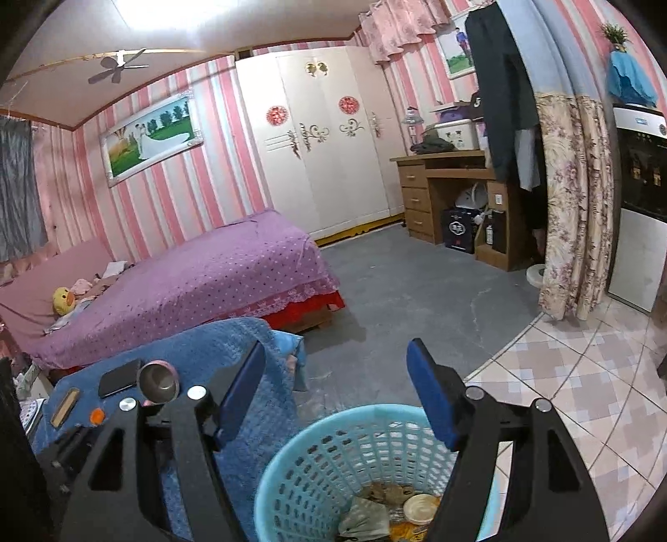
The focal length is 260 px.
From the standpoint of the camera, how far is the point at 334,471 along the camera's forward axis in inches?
11.45

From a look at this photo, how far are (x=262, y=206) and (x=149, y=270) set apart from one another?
156.0 cm

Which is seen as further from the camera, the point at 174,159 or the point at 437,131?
the point at 174,159

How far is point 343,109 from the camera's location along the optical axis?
7.323 feet

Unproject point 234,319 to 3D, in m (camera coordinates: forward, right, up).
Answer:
(0.578, -0.240, -0.110)

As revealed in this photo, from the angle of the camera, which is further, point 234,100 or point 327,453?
point 234,100

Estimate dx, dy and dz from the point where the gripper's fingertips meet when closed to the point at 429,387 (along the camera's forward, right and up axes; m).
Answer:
(-0.045, 0.034, -0.006)

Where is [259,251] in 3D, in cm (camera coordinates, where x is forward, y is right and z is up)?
(112.2, -34.0, 10.1)

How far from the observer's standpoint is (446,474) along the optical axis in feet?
0.79

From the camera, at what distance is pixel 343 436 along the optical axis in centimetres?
28.3

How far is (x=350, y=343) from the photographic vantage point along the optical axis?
1.16 m

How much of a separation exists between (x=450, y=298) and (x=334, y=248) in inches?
55.07

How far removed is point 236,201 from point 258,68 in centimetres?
153.3

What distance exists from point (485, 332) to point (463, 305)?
23.5cm

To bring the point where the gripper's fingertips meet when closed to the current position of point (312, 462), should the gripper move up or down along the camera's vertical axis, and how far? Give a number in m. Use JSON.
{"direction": "down", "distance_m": 0.206}

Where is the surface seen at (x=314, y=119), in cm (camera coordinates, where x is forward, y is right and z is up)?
(217.9, -19.9, 151.0)

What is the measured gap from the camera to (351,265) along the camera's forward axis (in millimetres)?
1991

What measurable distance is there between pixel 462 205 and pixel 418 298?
913mm

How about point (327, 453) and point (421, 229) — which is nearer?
point (327, 453)

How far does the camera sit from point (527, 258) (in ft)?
4.30

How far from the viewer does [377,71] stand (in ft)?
7.18

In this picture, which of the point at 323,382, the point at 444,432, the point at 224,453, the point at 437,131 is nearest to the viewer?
the point at 444,432

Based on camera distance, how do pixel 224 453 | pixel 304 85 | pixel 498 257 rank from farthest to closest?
pixel 304 85, pixel 498 257, pixel 224 453

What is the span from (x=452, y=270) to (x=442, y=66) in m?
1.79

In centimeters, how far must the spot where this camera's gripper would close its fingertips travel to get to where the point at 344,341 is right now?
109.8

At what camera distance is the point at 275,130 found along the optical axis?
209.9 centimetres

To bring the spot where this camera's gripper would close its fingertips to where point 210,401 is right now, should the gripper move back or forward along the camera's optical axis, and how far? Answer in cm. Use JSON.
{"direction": "back", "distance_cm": 5.9}
